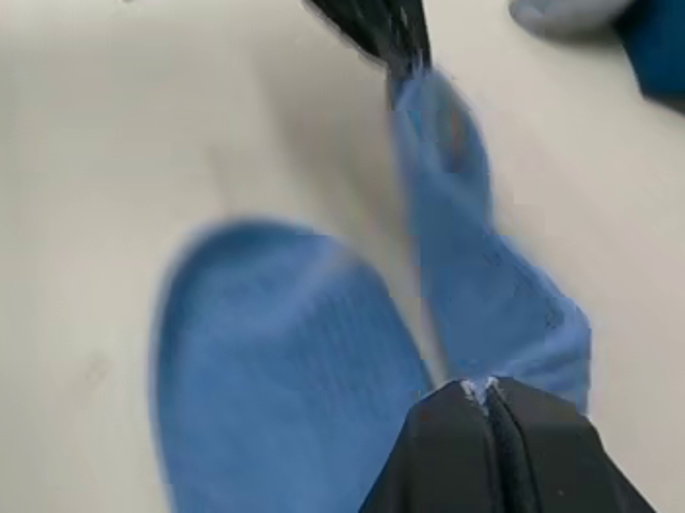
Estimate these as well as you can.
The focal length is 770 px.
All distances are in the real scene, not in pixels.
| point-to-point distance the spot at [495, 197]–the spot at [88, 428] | 157 millimeters |
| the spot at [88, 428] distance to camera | 219 millimeters |
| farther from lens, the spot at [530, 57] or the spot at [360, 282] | the spot at [530, 57] |
